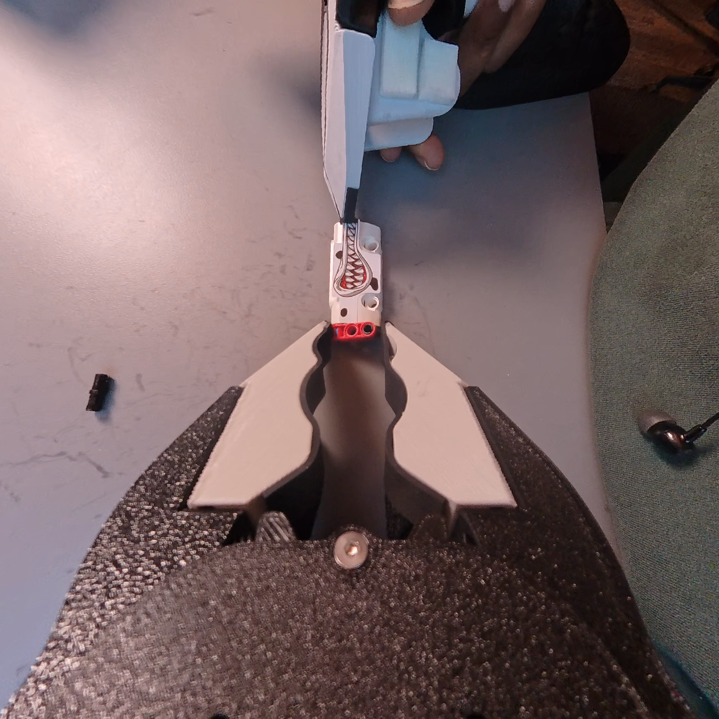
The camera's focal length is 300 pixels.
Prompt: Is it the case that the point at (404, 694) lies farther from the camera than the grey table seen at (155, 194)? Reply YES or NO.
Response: NO

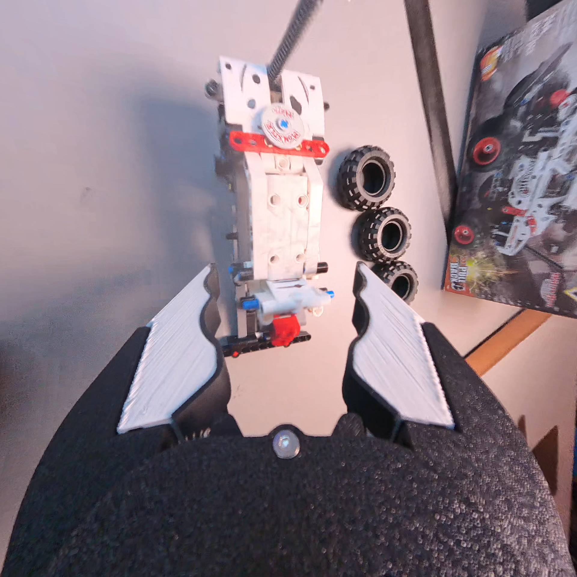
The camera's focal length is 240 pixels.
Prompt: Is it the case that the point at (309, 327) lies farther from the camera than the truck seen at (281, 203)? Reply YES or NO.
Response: YES

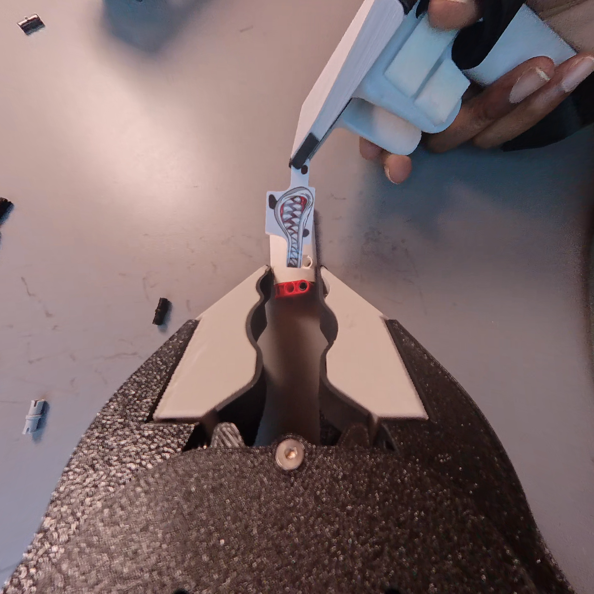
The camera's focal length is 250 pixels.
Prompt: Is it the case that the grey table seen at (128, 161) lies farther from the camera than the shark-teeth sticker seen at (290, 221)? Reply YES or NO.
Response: YES

